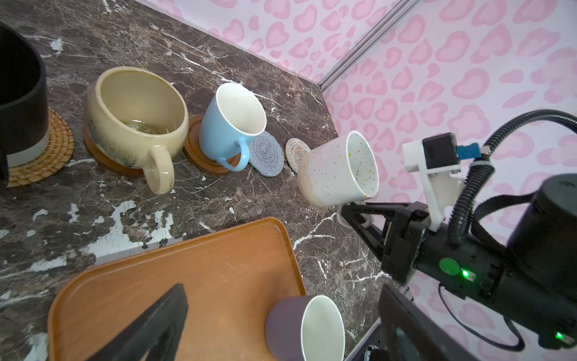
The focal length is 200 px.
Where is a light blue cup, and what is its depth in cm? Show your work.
Location: (241, 109)
Opposite edges: (214, 160), (250, 91)
Apparent size = sqrt((250 - 214)**2 + (160 - 91)**2) = 78 px
Physical size ~ 12.0 cm
Depth = focal length * physical size / apparent size = 200 * 12.0 / 78 = 30.8 cm
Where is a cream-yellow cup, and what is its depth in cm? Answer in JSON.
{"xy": [137, 113], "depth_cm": 27.3}
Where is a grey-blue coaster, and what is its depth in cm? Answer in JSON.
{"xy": [267, 155], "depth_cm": 44.6}
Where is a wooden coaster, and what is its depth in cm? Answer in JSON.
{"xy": [197, 158], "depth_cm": 33.2}
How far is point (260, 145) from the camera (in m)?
0.442
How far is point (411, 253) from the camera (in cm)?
19.6
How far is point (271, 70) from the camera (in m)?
0.598
